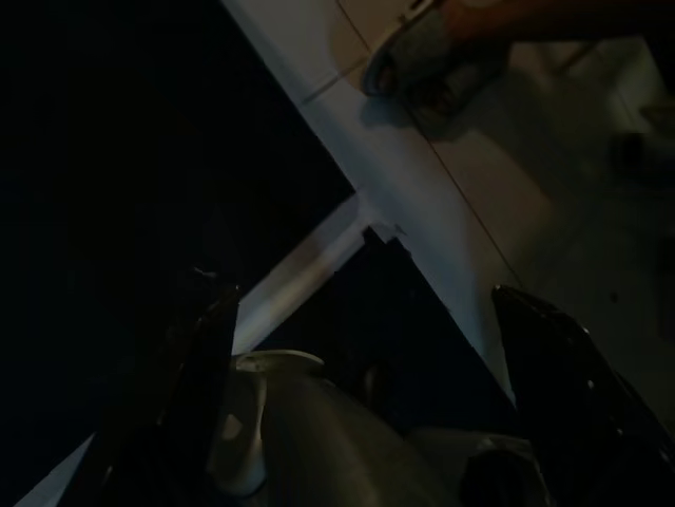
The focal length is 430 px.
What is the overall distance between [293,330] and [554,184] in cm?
59.0

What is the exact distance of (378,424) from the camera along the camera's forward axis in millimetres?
166

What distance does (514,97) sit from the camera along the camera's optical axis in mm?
805

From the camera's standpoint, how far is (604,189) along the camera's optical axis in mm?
867

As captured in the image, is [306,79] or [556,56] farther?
[556,56]

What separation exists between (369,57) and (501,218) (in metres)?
0.37

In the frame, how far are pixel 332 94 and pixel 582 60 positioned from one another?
57.6cm

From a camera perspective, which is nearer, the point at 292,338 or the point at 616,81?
the point at 292,338

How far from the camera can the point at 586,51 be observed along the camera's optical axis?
86.8 cm

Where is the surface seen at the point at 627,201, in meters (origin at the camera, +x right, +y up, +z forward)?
(0.596, 0.107, 0.891)

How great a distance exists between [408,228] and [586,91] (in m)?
0.52

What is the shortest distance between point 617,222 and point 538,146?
0.24 m

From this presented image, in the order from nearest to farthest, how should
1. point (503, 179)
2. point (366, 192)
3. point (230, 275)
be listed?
point (230, 275), point (366, 192), point (503, 179)

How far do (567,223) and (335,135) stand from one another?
50.7cm

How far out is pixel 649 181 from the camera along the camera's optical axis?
90.9 cm

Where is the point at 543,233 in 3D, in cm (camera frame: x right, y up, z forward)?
(38.3, 3.5, 81.0)

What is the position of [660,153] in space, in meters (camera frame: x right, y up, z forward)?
(0.667, 0.206, 0.892)

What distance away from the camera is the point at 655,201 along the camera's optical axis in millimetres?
929

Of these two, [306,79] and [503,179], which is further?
[503,179]

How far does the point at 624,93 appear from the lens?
90.1 centimetres

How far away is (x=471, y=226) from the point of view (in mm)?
752

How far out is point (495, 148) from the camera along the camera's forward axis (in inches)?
31.03

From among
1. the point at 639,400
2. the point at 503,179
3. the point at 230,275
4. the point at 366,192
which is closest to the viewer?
the point at 639,400
